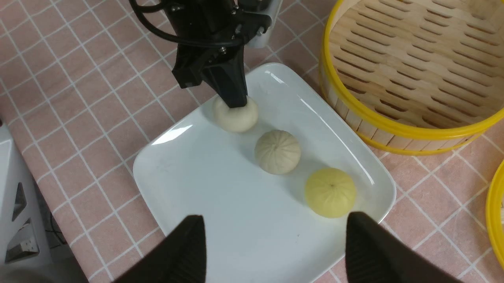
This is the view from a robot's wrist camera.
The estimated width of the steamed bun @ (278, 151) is 5cm.
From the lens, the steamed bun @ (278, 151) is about 39cm away.
